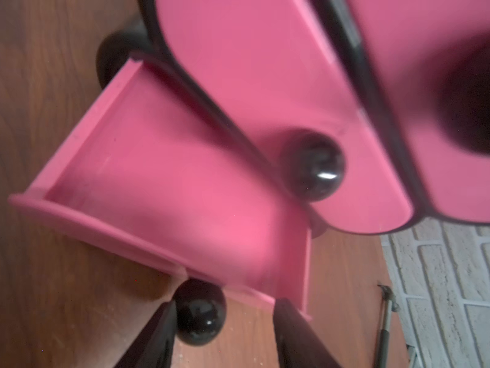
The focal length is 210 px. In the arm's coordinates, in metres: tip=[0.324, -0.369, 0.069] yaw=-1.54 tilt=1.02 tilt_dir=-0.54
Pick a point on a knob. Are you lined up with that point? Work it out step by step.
Knob: pixel (200, 313)
Spot straight below the gripper: (225, 302)
Offset right in the picture ≈ -0.012 m
Offset up in the picture ≈ -0.003 m
Picture right, in the arm's axes = (cos(yaw), sin(yaw)) = (cos(-1.54), sin(-1.54)) = (0.031, -1.000)
Picture up, in the arm's axes = (-sin(yaw), cos(yaw)) = (1.000, 0.031)
Move = offset right · picture right + offset up · picture up = -0.012 · (0.031, -1.000) + (-0.003) · (1.000, 0.031) = (-0.003, 0.012) m
Target = tip + move = (0.324, -0.369) + (-0.003, 0.012) = (0.321, -0.357) m
Distance to move = √((-0.003)² + 0.012²) = 0.012 m
Lined up (within 0.02 m)? 0.012 < 0.02, so yes
